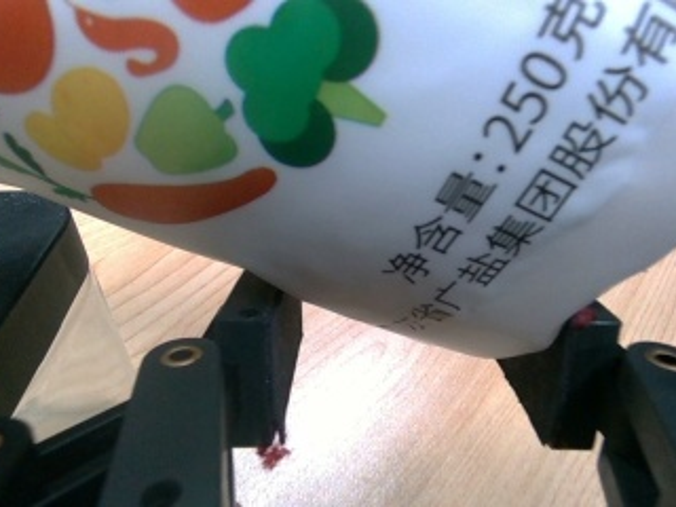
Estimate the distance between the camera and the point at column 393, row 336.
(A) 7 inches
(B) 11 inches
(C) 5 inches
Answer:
A
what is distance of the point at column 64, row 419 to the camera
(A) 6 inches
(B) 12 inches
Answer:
A
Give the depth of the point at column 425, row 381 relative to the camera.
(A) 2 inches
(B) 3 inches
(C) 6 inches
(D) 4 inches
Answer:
C
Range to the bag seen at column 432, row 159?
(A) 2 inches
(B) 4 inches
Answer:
A
